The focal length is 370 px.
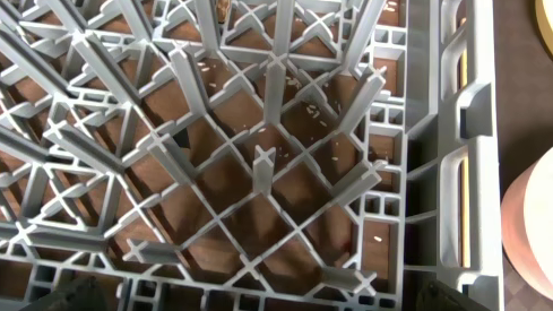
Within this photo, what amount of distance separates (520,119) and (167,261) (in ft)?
0.932

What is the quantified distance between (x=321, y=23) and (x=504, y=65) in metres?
0.153

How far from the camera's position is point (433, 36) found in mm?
251

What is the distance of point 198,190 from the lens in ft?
0.849

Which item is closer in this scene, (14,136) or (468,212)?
(468,212)

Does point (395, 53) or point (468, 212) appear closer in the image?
point (468, 212)

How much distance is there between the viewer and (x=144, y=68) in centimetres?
28.0

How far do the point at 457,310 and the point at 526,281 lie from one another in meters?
0.232

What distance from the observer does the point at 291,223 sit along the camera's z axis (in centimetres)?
25.3

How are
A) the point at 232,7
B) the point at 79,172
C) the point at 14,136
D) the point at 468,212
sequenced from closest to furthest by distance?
the point at 468,212 → the point at 14,136 → the point at 79,172 → the point at 232,7

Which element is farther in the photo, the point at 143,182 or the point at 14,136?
the point at 143,182

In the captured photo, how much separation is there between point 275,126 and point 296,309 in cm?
13.0

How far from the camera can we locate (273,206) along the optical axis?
0.260 metres

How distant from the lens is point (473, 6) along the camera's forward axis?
20.5cm

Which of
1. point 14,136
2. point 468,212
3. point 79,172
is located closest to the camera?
point 468,212

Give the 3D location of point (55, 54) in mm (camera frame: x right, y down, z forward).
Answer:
(-176, -80, 287)

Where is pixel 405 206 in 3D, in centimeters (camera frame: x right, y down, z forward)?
(8.9, 3.6, 25.8)

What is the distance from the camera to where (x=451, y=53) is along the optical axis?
235 millimetres

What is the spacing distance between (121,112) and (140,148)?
0.037 m

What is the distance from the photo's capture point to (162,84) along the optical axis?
28.0cm

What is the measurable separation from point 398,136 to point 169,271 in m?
0.189

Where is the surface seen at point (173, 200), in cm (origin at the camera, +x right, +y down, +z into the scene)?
(-7.4, 3.2, 25.9)

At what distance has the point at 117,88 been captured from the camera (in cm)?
24.9
